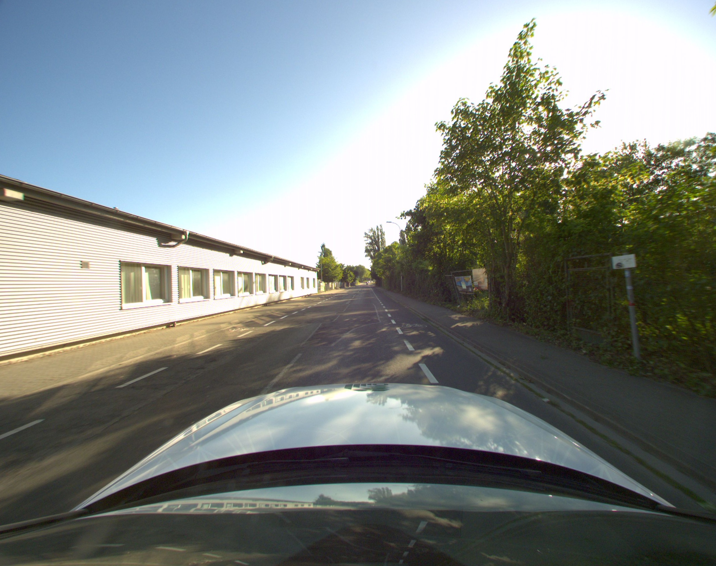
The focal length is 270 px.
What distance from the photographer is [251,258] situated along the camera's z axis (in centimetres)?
1777

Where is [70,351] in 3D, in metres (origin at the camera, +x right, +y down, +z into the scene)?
(-7.58, 1.79, 6.95)

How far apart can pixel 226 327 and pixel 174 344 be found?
286 centimetres

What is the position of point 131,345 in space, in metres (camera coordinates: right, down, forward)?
(-6.64, 1.80, 7.68)

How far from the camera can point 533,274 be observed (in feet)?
23.5

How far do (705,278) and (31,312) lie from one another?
12.2 meters

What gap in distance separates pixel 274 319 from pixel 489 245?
9630mm

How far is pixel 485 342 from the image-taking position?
6532 mm

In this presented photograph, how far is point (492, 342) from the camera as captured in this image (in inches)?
255

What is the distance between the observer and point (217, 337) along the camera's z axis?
345 inches

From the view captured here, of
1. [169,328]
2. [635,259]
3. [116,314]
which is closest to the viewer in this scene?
[635,259]

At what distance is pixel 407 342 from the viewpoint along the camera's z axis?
7.05 meters

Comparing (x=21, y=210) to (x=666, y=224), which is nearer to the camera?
(x=666, y=224)

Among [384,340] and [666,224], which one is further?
[384,340]

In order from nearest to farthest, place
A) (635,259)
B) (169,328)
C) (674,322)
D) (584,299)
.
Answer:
(674,322)
(635,259)
(584,299)
(169,328)

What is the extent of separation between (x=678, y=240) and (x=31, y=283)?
12.4 metres

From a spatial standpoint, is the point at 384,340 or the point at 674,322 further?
the point at 384,340

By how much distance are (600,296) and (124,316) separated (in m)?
12.5

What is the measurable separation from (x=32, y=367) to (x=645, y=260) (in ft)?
39.7

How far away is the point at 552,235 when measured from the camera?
21.1ft

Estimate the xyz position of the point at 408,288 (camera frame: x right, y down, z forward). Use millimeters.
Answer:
(4587, 761, 27126)

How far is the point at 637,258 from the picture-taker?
4.48 m

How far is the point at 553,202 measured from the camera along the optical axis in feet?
22.7
